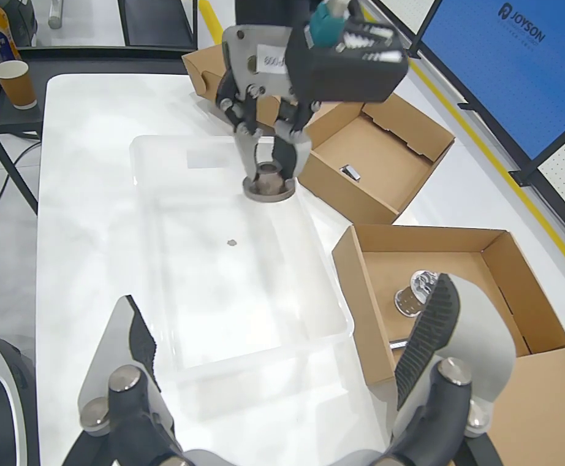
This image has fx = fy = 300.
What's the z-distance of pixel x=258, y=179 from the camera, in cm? 31.4 cm
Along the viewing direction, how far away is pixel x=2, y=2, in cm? 123.6 cm
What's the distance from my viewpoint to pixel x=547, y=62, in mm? 1382 mm
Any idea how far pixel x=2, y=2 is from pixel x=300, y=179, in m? 1.665 m
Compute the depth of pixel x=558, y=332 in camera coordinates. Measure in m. 0.387 m
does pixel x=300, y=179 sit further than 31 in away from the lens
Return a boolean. False
